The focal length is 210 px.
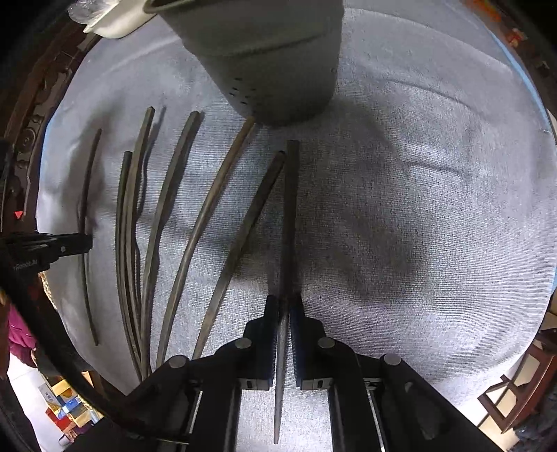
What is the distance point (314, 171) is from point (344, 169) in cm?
1.7

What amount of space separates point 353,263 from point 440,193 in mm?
77

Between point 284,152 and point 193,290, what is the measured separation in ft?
0.36

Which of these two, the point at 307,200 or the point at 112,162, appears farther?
the point at 112,162

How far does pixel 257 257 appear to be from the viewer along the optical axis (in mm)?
127

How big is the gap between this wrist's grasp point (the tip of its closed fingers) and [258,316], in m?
0.02

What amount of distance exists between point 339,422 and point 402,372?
0.099 feet

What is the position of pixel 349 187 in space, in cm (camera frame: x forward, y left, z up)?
(11.7, -3.9, 3.4)

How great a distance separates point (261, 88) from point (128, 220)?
135 millimetres

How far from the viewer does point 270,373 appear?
0.07 m

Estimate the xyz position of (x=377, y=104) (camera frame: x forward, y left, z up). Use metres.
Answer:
(0.109, -0.063, 0.094)

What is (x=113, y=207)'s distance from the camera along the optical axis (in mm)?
145

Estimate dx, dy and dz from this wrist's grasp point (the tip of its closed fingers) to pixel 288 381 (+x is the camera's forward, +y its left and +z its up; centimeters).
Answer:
(0.2, -0.3, -6.1)

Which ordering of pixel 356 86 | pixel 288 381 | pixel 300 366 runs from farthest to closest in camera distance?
1. pixel 288 381
2. pixel 356 86
3. pixel 300 366

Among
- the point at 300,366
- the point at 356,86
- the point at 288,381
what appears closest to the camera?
the point at 300,366

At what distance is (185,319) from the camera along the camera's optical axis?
14.0 cm

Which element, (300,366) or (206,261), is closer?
(300,366)

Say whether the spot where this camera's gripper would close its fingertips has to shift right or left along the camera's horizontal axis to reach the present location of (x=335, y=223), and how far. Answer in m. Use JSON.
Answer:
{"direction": "right", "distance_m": 0.030}

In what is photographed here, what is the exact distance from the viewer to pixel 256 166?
0.407 ft

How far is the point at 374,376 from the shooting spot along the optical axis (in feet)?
0.20

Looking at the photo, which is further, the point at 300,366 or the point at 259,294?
the point at 259,294

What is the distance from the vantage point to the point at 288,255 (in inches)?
4.91

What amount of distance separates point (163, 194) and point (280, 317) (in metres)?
0.12

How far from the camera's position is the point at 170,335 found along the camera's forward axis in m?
0.14

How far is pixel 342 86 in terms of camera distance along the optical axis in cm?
11.1

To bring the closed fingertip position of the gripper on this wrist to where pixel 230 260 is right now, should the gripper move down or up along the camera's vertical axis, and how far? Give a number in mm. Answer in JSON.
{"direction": "up", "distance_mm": 27}

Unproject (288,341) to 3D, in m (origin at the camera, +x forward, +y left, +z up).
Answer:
(0.129, -0.004, -0.062)
